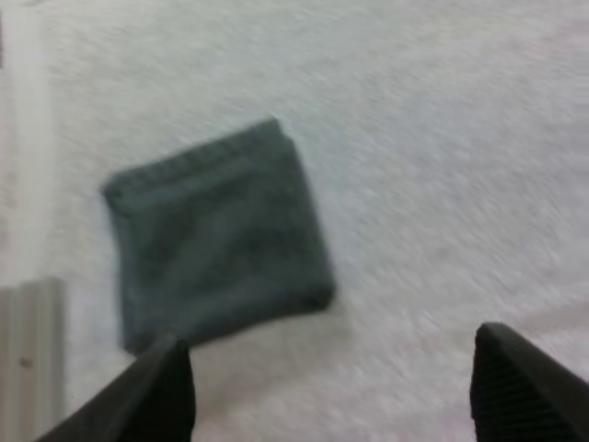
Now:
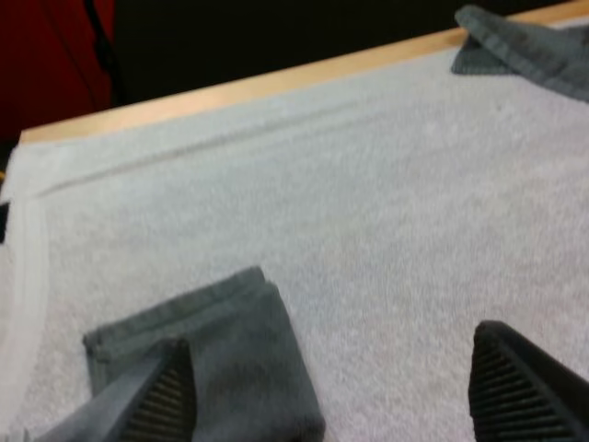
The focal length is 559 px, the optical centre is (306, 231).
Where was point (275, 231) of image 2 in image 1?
[292, 69]
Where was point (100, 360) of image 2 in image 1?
[122, 214]
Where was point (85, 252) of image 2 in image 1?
[89, 82]
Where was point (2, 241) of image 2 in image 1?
[1, 64]
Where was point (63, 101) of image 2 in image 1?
out of view
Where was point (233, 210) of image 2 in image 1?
[245, 38]
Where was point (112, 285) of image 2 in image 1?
[123, 124]
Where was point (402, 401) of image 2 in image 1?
[410, 265]
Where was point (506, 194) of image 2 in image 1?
[548, 37]
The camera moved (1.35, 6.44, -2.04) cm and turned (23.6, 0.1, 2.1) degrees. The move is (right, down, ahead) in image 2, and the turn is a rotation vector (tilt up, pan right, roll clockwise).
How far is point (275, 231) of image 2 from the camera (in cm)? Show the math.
Match in image 1: (292, 69)
Lens distortion: small
With the camera's turn undone = (292, 69) rotated by (-23.6, -0.1, -2.1) degrees = (290, 305)
Shift in y = 305 − 231 = 74 px
Pixels from centre = 305 − 231 = 74 px
Depth = (focal length × move down − pixels from centre × move ahead) / shift = (559 × 6.44 − 74 × (-2.04)) / 74 = (3599.96 − (-150.96)) / 74 = 3750.92 / 74 = 50.7 cm
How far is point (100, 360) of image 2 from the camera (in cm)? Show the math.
Match in image 1: (122, 214)
Lens distortion: small
With the camera's turn undone = (122, 214) rotated by (-23.6, -0.1, -2.1) degrees = (110, 463)
Shift in y = 463 − 360 = 103 px
Pixels from centre = 463 − 231 = 232 px
Depth = (focal length × move down − pixels from centre × move ahead) / shift = (559 × 6.44 − 232 × (-2.04)) / 103 = (3599.96 − (-473.28)) / 103 = 4073.24 / 103 = 39.5 cm
